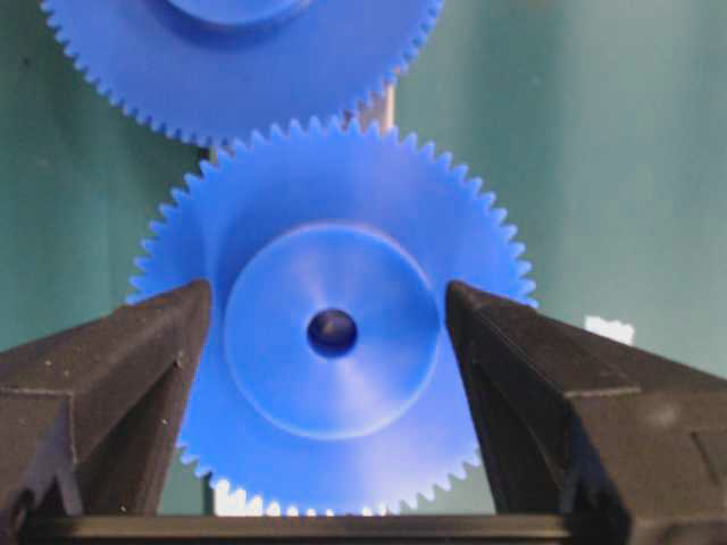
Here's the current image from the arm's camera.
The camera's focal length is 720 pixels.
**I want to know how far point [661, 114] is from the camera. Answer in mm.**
248 millimetres

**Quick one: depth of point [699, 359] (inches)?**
9.9 inches

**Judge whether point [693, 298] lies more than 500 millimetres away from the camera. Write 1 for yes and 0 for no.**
0

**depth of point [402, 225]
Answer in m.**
0.167 metres

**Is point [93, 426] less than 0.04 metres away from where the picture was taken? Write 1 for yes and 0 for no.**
0

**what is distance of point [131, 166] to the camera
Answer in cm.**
26.3 centimetres

